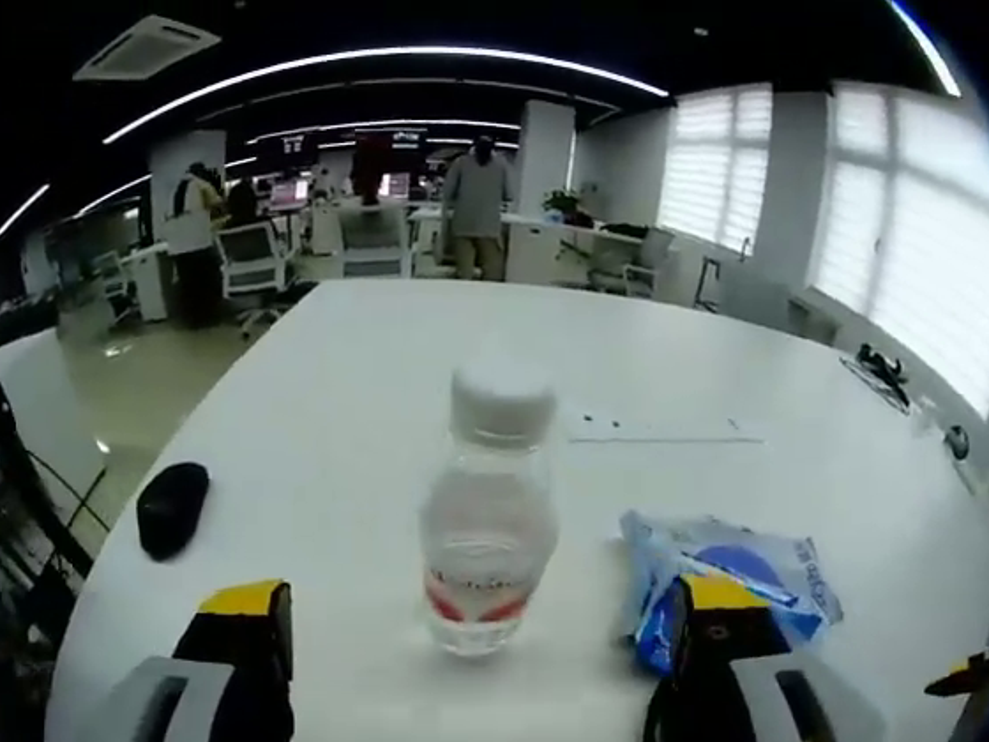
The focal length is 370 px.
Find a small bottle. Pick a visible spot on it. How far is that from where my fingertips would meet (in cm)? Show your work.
Where the fingertips would meet: at (473, 563), depth ≈ 12.4 cm
Small bottle: at (490, 523), depth ≈ 12.0 cm
Ahead = object depth − fingertip depth = 12.0 − 12.4 = -0.4 cm
Right of the fingertips ≈ 0.6 cm
Down from the fingertips ≈ -1.6 cm
Straight-line distance = √(ahead² + right² + down²) = √((-0.4)² + 0.6² + (-1.6)²) = 1.8 cm
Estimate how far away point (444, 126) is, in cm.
454.3
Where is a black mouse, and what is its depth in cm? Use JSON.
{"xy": [172, 500], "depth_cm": 22.4}
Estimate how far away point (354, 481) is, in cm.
31.0
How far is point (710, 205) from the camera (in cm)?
280.2
